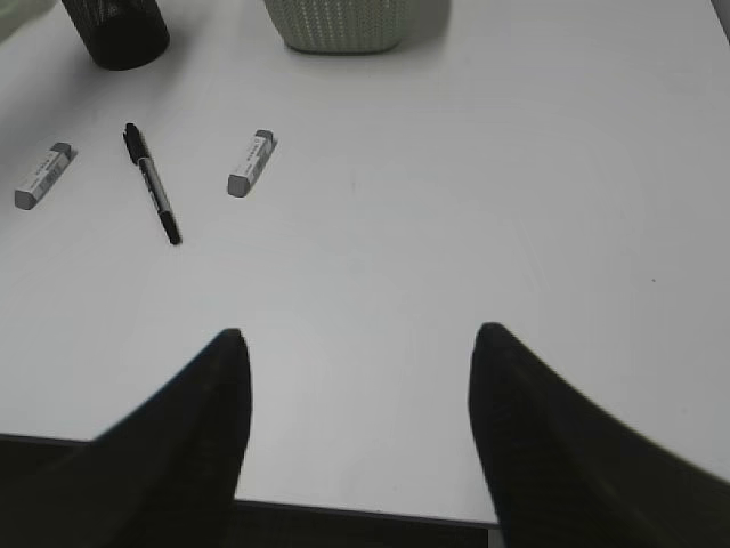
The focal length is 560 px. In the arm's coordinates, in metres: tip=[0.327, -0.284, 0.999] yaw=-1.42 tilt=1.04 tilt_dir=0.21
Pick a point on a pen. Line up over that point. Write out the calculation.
Pen: at (152, 184)
Spot straight below the gripper: (399, 537)
Offset right in the image ≈ -0.180 m
Offset up in the image ≈ 0.252 m
Image right, in the arm's axes = (cos(yaw), sin(yaw)) = (cos(-1.42), sin(-1.42)) = (0.150, -0.989)
Image up, in the arm's axes = (-sin(yaw), cos(yaw)) = (0.989, 0.150)
Move = offset right * image right + offset up * image up = -0.180 * (0.150, -0.989) + 0.252 * (0.989, 0.150) = (0.222, 0.216) m
New position = tip + move = (0.327, -0.284) + (0.222, 0.216) = (0.549, -0.068) m
Distance to move = sqrt(0.222^2 + 0.216^2) = 0.310 m
Lined up before moving (within 0.02 m)? 0.310 >= 0.02, so no
